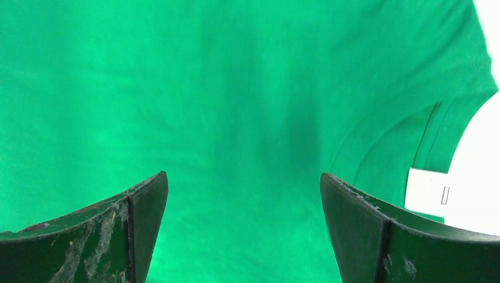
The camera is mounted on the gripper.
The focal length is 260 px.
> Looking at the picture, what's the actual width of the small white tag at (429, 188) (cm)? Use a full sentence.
The small white tag at (429, 188) is approximately 3.2 centimetres in width.
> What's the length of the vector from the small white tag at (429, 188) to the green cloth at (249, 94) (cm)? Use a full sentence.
Taking depth into account, the small white tag at (429, 188) and the green cloth at (249, 94) are 15.9 centimetres apart.
